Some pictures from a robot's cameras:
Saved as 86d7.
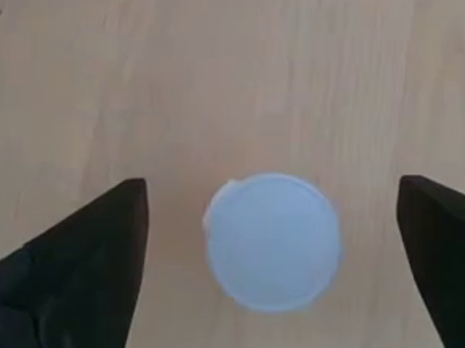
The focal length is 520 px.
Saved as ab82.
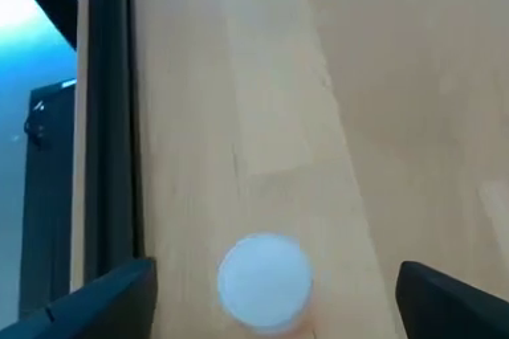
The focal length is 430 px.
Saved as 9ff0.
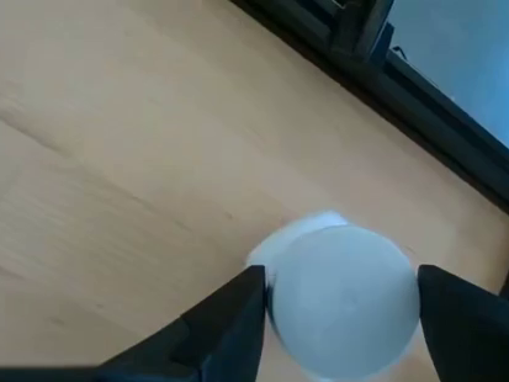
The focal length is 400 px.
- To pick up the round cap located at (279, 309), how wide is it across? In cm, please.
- About 3.7 cm, judging by the image.
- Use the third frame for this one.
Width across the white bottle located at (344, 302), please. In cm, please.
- Best guess: 3.7 cm.
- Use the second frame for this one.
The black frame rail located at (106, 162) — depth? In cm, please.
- The black frame rail located at (106, 162) sits about 19.4 cm away.
